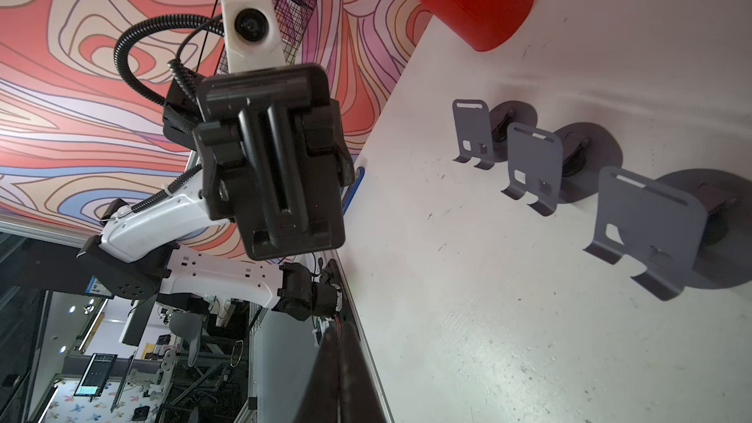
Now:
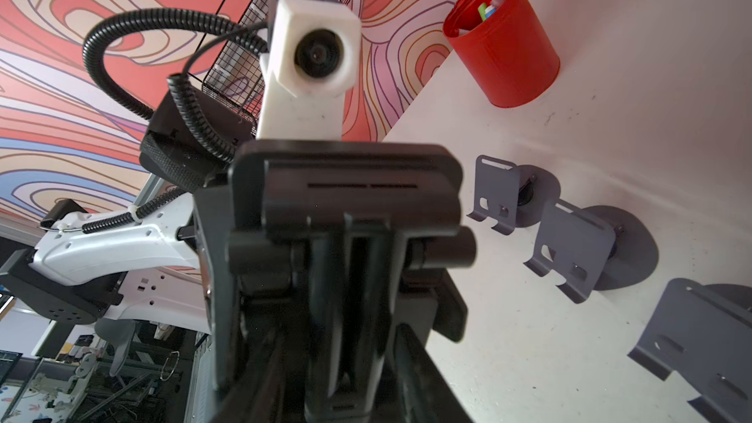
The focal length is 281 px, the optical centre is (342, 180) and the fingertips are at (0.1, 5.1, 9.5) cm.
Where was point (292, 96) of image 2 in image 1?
[241, 57]
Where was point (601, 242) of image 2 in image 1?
[555, 154]
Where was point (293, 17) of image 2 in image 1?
[226, 5]
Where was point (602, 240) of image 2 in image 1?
[555, 152]
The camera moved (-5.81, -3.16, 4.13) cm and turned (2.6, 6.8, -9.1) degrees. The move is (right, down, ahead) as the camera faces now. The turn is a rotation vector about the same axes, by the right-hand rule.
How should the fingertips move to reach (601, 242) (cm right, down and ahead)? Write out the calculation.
In image 1: (555, 154)
Lens distortion: small
With the camera's turn undone = (555, 154) rotated by (-2.6, -6.8, 9.1) degrees = (507, 197)
Shift in x = 507 - 601 = -94 px
Pixels from centre = 507 - 342 = 165 px
Depth = (focal length × move right - pixels from centre × move ahead) / shift = (281 × (-5.81) - 165 × 4.13) / (-94) = (-1632.61 - 681.45) / (-94) = -2314.06 / (-94) = 24.6 cm
Right of the camera ≈ 22.9 cm
Down from the camera ≈ 5.1 cm
From the fingertips = (right, down, depth) - fingertips = (22.9, 5.1, 24.6) - (0.1, 5.1, 9.5) = (22.8, 0.0, 15.1) cm
Between the fingers? no
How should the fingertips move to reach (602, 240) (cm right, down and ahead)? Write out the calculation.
In image 1: (555, 152)
Lens distortion: small
With the camera's turn undone = (555, 152) rotated by (-2.6, -6.8, 9.1) degrees = (507, 195)
Shift in x = 507 - 602 = -95 px
Pixels from centre = 507 - 342 = 165 px
Depth = (focal length × move right - pixels from centre × move ahead) / shift = (281 × (-5.81) - 165 × 4.13) / (-95) = (-1632.61 - 681.45) / (-95) = -2314.06 / (-95) = 24.4 cm
Right of the camera ≈ 22.8 cm
Down from the camera ≈ 4.9 cm
From the fingertips = (right, down, depth) - fingertips = (22.8, 4.9, 24.4) - (0.1, 5.1, 9.5) = (22.7, -0.2, 14.9) cm
Between the fingers? no
